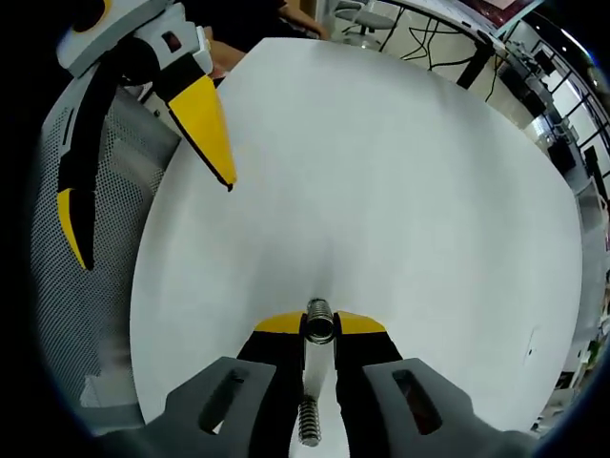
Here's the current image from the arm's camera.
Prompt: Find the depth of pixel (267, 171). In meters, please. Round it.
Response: 0.18 meters

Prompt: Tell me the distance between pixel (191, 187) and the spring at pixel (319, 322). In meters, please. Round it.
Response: 0.17 meters

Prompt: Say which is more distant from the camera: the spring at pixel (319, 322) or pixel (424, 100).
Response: Pixel (424, 100)

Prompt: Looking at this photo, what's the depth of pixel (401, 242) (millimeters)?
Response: 164 millimeters

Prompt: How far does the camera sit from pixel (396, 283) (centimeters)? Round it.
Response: 15 centimeters

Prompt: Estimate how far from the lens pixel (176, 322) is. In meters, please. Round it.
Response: 0.14 meters

